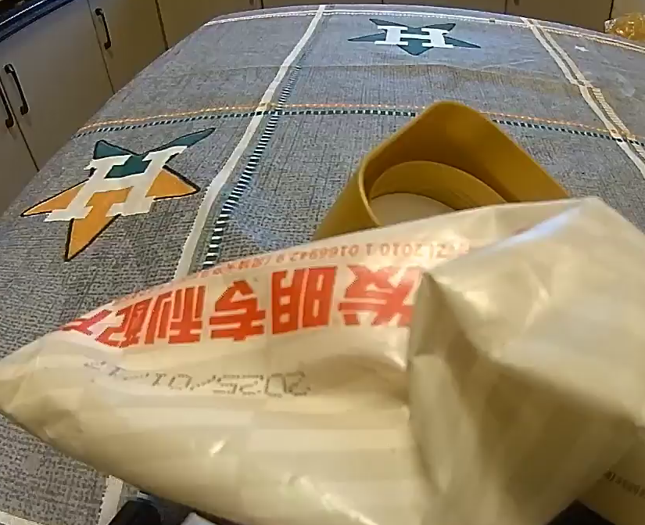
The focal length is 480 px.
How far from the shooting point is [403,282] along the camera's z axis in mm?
69

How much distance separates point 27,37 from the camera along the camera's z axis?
0.858 m

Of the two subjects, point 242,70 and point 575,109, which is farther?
point 242,70

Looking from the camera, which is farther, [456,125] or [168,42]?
[168,42]

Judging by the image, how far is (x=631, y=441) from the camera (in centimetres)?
4.7

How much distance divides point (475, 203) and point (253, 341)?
0.079 metres

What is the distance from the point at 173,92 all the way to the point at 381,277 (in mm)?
293

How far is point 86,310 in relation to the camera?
0.532 ft

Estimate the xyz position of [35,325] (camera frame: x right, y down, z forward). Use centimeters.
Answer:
(-10.9, 1.8, 15.8)

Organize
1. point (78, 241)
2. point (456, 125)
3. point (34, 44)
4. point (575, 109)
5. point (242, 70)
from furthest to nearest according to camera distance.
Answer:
point (34, 44) → point (242, 70) → point (575, 109) → point (78, 241) → point (456, 125)

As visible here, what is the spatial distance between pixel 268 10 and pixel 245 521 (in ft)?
1.704

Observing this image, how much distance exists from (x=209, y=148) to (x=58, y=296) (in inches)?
4.27

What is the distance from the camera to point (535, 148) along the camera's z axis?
0.226m

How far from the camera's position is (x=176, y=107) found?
0.948 feet

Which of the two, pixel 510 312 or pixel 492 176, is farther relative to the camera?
pixel 492 176

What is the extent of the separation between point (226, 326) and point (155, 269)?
0.107 m

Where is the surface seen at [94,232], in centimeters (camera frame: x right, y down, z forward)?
(-10.1, -1.7, 19.7)

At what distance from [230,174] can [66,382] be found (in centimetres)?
15.4

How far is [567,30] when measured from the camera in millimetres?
418

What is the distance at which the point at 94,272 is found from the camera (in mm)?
177

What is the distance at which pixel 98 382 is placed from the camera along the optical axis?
75 mm

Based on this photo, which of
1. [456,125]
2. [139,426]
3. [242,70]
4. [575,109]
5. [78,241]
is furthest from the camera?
[242,70]

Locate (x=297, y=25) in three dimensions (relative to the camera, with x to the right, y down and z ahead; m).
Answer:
(-0.027, -0.224, 0.413)
